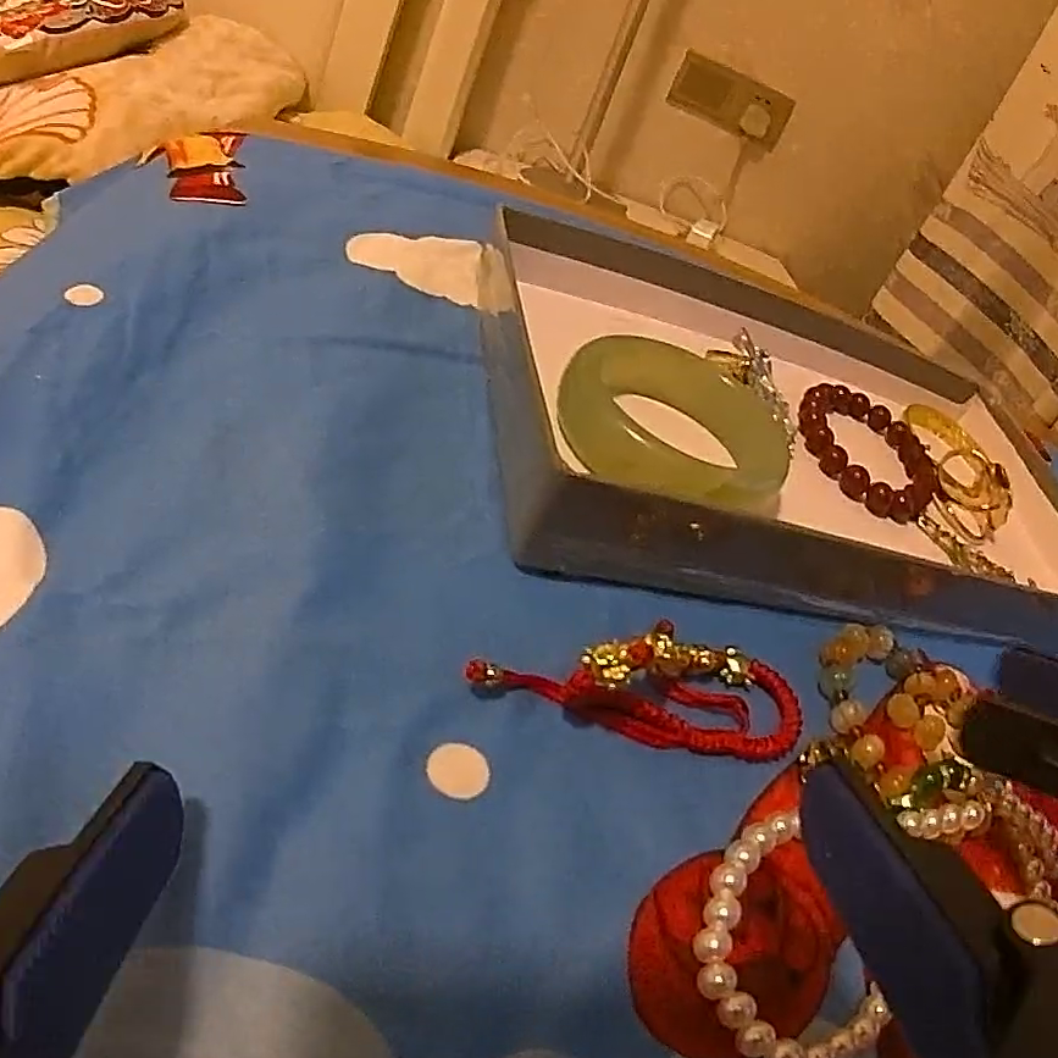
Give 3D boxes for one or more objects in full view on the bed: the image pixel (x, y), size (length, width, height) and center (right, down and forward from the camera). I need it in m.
1. red braided bracelet: [624, 687], [0.087, 0.019, 0.021], [0.031, 0.034, 0.162] m

